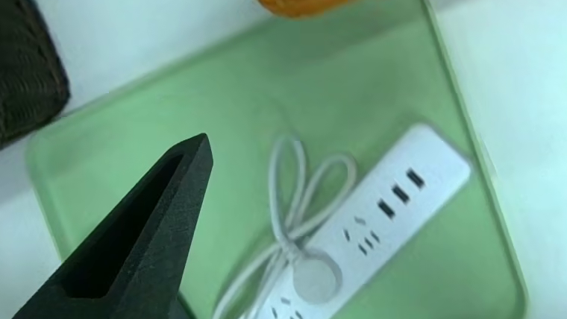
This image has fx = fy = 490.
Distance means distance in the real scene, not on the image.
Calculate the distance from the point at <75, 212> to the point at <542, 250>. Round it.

approximately 16 inches

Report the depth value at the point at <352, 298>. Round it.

approximately 14 inches

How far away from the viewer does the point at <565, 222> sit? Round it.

approximately 11 inches

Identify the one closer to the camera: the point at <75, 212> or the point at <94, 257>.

the point at <94, 257>

